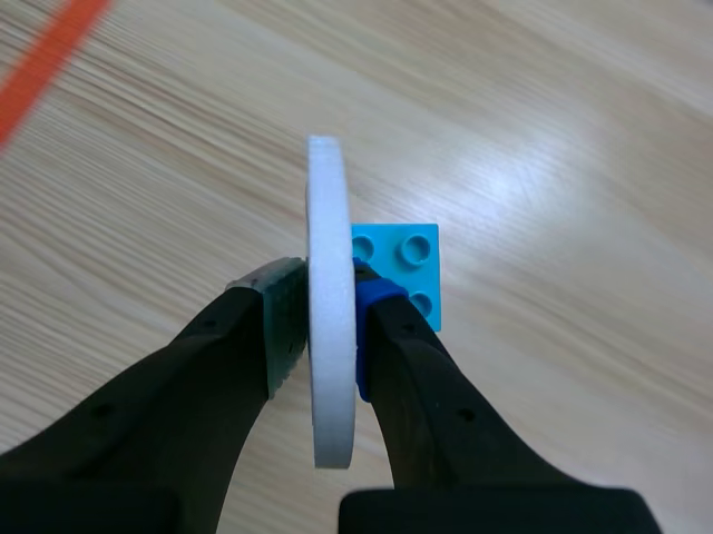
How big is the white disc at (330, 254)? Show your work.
Real size ≈ 6.9 cm
Opposite edges: (329, 138), (334, 467)
Apparent size = √((334 − 329)² + (467 − 138)²) = 329 px
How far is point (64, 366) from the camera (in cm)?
19.8
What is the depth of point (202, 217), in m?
0.217
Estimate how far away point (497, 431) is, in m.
0.062
